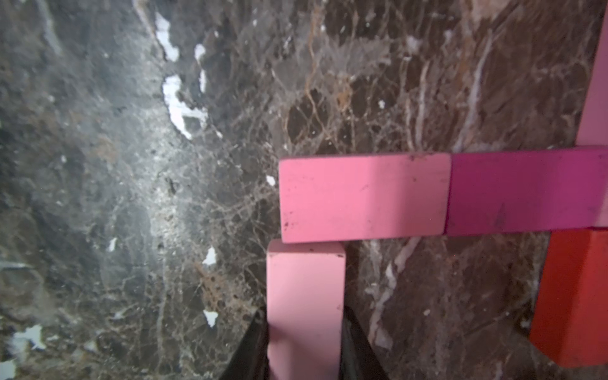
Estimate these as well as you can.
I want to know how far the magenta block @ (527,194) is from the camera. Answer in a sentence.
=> The magenta block @ (527,194) sits 7.8 cm from the camera.
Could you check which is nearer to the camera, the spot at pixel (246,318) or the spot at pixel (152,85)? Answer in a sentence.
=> Between the spot at pixel (246,318) and the spot at pixel (152,85), the one closer to the camera is the spot at pixel (152,85).
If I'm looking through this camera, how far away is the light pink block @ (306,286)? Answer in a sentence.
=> The estimated depth of the light pink block @ (306,286) from the camera is 8.0 cm.
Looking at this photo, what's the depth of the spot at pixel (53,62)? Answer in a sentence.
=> From the lens, the spot at pixel (53,62) is about 7.5 cm away.
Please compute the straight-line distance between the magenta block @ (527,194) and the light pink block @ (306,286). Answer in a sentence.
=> A straight line from the magenta block @ (527,194) to the light pink block @ (306,286) would be 8.7 cm long.
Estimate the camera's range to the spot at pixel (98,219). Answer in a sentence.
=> The distance between the lens and the spot at pixel (98,219) is 8.7 cm.
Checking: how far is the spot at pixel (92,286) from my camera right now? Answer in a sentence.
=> The spot at pixel (92,286) sits 9.3 cm from the camera.
